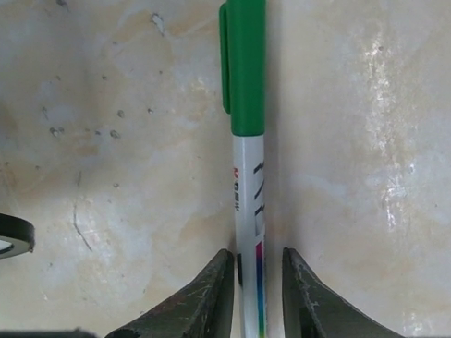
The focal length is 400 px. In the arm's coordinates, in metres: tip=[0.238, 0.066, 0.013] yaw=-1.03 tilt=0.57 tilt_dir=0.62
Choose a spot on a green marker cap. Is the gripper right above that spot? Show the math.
Green marker cap: at (243, 10)
Going straight down, the gripper lands at: (258, 255)
Gap right in the picture ~ -0.004 m
Gap up in the picture ~ 0.082 m
Picture right, in the arm's axes = (cos(yaw), sin(yaw)) = (cos(-1.03), sin(-1.03)) = (0.515, -0.857)
Picture up, in the arm's axes = (-sin(yaw), cos(yaw)) = (0.857, 0.515)
Move = gap right * picture right + gap up * picture up = -0.004 * (0.515, -0.857) + 0.082 * (0.857, 0.515) = (0.068, 0.046) m
Goal = tip + move = (0.238, 0.066) + (0.068, 0.046) = (0.306, 0.112) m
Length of the move = sqrt(0.068**2 + 0.046**2) = 0.082 m
Lined up (within 0.02 m)? 0.082 >= 0.02, so no
